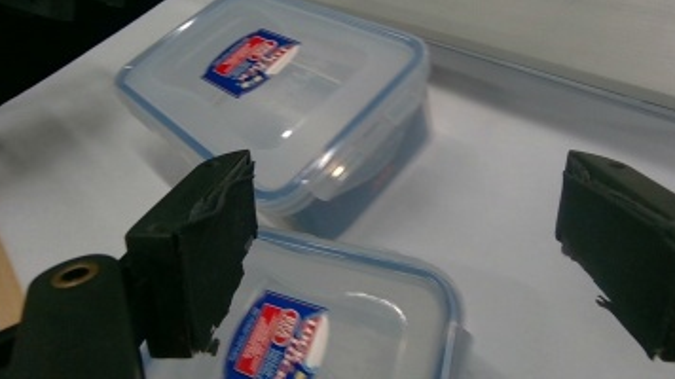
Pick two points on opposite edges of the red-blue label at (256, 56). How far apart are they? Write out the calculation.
Physical span ≈ 5.2 cm
Endpoints: (216, 86), (285, 36)
Apparent span = √((285 − 216)² + (86 − 36)²) = 85 px
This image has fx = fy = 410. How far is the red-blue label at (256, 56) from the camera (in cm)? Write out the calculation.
Depth = focal length × physical span ÷ apparent span = 410 × 5.2 ÷ 85 = 25.1 cm
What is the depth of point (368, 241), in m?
0.23
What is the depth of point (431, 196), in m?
0.24
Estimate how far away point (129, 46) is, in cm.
45.0
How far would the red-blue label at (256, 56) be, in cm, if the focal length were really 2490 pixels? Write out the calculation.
Depth = focal length × physical span ÷ apparent span = 2490 × 5.2 ÷ 85 = 152.3 cm
